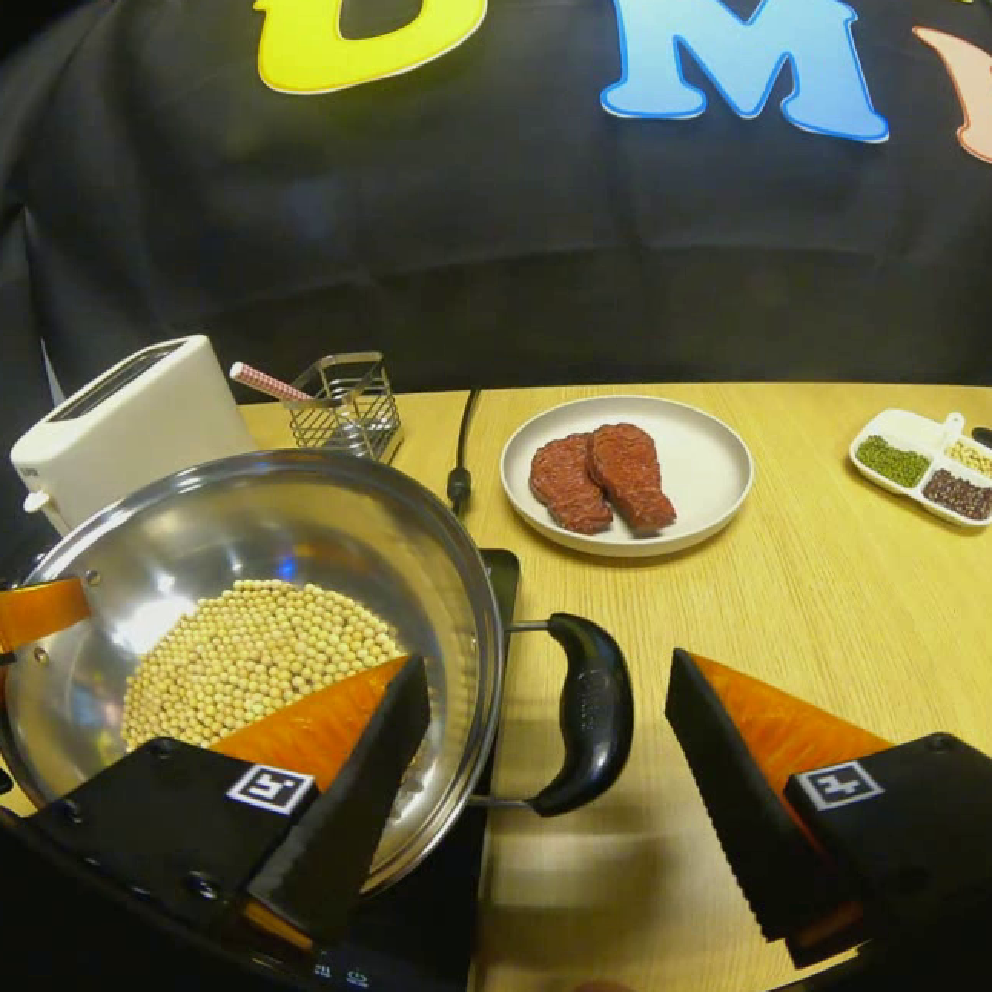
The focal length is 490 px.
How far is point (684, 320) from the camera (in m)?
0.53
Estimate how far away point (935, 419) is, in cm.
44.9
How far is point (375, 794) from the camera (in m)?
0.08
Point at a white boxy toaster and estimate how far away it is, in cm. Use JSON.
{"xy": [151, 421], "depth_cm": 27.4}
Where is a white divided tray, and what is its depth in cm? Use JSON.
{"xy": [922, 436], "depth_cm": 40.0}
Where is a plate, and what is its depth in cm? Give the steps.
Pixel: (704, 452)
Opposite edges: (501, 476), (753, 476)
Apparent size = 753 - 501 = 252 px
Physical size ≈ 20.3 cm
Distance = focal length * physical size / apparent size = 490 * 20.3 / 252 = 39.5 cm
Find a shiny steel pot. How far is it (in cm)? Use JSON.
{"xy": [315, 518], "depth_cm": 24.5}
